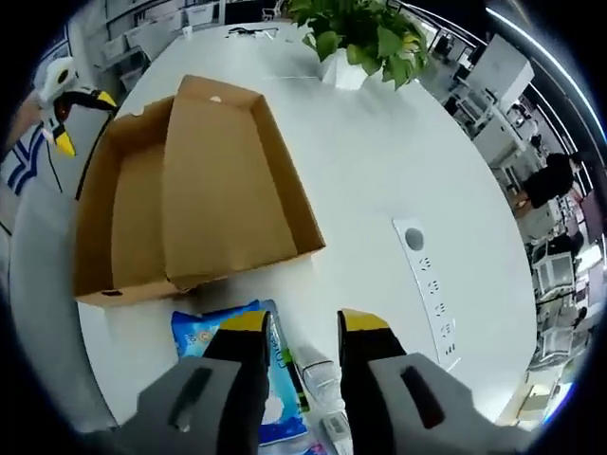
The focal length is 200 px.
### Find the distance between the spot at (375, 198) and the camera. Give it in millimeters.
310 mm

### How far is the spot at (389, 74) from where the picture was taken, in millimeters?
357 mm

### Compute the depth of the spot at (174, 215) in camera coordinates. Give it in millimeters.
161 mm

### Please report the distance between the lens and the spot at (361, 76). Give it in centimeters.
41.5 cm

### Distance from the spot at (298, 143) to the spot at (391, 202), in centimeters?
19.0 cm

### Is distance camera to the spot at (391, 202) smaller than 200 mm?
no

